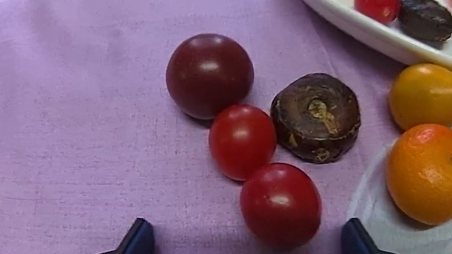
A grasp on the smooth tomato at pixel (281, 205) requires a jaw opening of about 3 cm.
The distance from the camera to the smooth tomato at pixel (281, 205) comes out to 10 cm.
